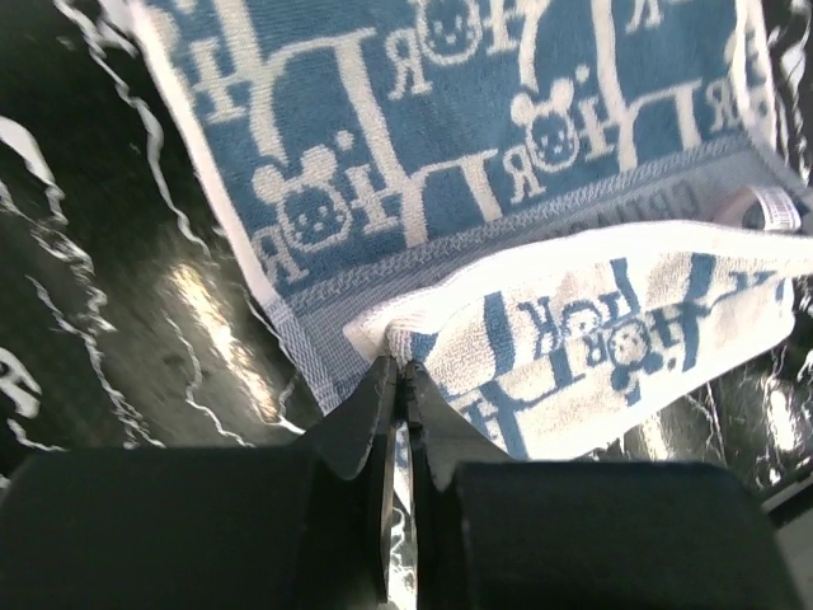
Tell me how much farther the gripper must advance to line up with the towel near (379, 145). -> 0.100 meters ahead.
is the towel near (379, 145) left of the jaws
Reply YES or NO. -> YES
